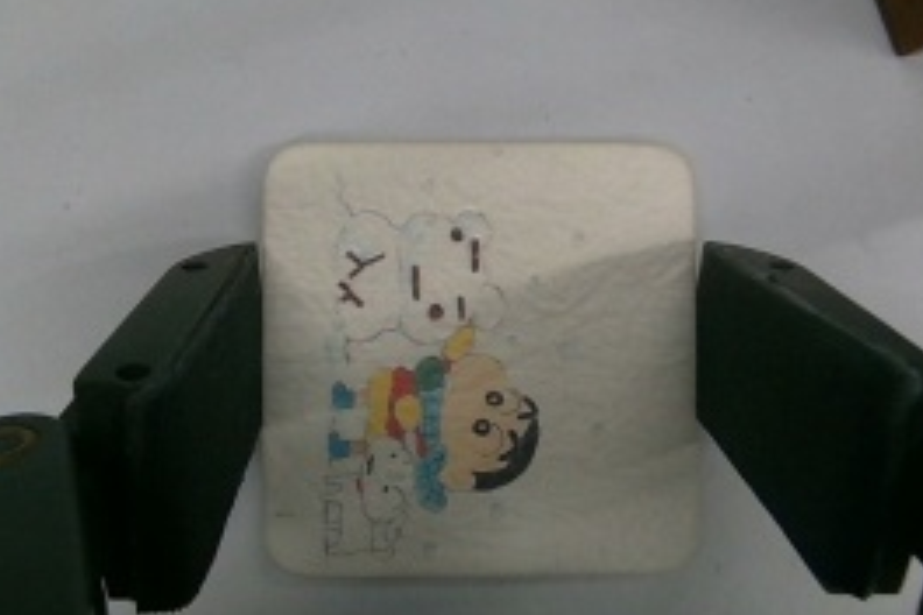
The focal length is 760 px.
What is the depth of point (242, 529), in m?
0.106
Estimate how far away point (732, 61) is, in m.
0.108
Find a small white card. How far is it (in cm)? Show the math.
Pixel: (477, 438)
Opposite edges: (480, 145), (480, 574)
Apparent size = 574 − 145 = 429 px
Actual size ≈ 5.8 cm
Distance from the camera = focal length × actual size ÷ apparent size = 760 × 5.8 ÷ 429 = 10.3 cm
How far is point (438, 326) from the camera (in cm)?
10.1
